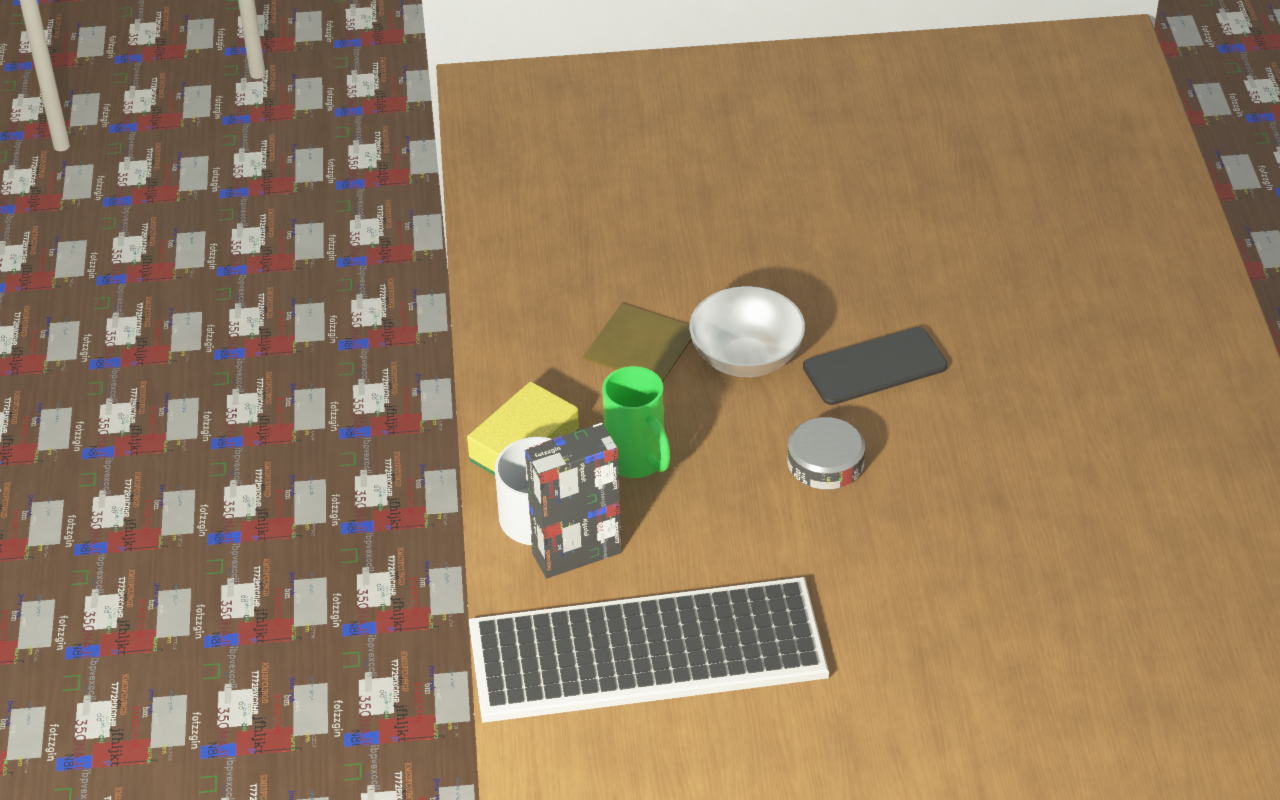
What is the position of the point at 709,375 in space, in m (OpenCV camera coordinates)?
(0.080, -0.028, 2.966)

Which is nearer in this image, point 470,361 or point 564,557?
point 564,557

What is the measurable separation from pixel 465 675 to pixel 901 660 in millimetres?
1149

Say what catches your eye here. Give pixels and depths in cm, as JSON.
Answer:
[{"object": "bowl", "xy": [747, 330], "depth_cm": 301.0}, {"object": "phone", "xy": [874, 365], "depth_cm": 296.1}]

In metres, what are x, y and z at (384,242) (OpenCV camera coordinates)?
(-0.430, -0.265, 4.340)

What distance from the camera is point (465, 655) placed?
3.71 metres

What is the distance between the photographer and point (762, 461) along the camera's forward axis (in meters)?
2.87

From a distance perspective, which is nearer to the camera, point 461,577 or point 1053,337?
point 1053,337

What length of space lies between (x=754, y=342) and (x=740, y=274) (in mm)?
122

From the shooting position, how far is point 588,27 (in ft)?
11.04

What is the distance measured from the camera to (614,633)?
2.68 meters

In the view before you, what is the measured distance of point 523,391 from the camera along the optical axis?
289.7 cm

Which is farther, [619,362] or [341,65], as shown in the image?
[341,65]

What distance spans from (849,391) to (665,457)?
263mm

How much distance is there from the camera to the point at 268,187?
4446mm

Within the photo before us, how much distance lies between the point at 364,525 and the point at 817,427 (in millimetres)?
1212

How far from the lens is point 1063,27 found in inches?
134.46

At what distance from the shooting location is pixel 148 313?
4.23 m
